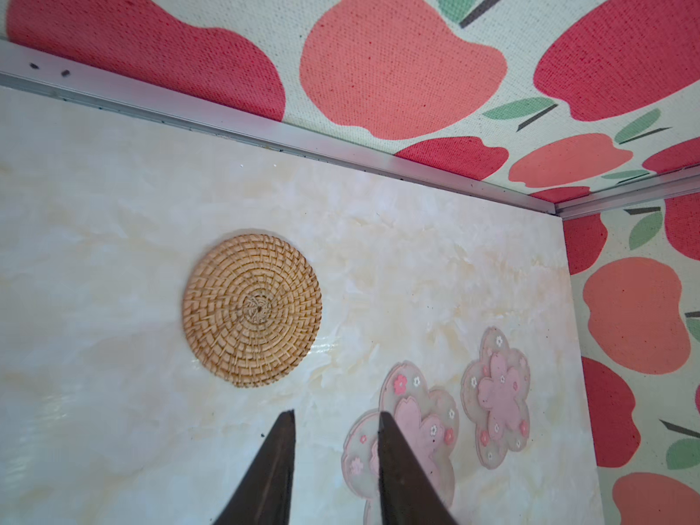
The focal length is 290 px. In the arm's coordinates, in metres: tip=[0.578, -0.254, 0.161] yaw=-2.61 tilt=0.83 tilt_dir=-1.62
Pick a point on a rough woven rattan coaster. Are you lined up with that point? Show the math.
Rough woven rattan coaster: pixel (252, 296)
Where the gripper would land if lowered vertically: (231, 368)
Offset right in the image ≈ 0.012 m
Offset up in the image ≈ 0.048 m
Image right, in the arm's axes = (cos(yaw), sin(yaw)) = (cos(-2.61), sin(-2.61)) = (-0.862, -0.507)
Image up, in the arm's axes = (-sin(yaw), cos(yaw)) = (0.507, -0.862)
Move = offset right · image right + offset up · image up = 0.012 · (-0.862, -0.507) + 0.048 · (0.507, -0.862) = (0.014, -0.047) m
Target = tip + move = (0.578, -0.254) + (0.014, -0.047) = (0.592, -0.301) m
Length of the move = √(0.014² + (-0.047)²) = 0.049 m
Lined up (within 0.02 m)? 0.049 ≥ 0.02, so no
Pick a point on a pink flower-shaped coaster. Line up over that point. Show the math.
Pink flower-shaped coaster: pixel (497, 376)
Where the gripper would land if lowered vertically: (231, 368)
Offset right in the image ≈ 0.340 m
Offset up in the image ≈ -0.037 m
Image right, in the arm's axes = (cos(yaw), sin(yaw)) = (cos(-2.61), sin(-2.61)) = (-0.862, -0.507)
Image up, in the arm's axes = (-sin(yaw), cos(yaw)) = (0.507, -0.862)
Move = offset right · image right + offset up · image up = 0.340 · (-0.862, -0.507) + (-0.037) · (0.507, -0.862) = (-0.312, -0.140) m
Target = tip + move = (0.578, -0.254) + (-0.312, -0.140) = (0.266, -0.394) m
Length of the move = √((-0.312)² + (-0.140)²) = 0.342 m
Lined up before the move (within 0.02 m)? 0.342 ≥ 0.02, so no
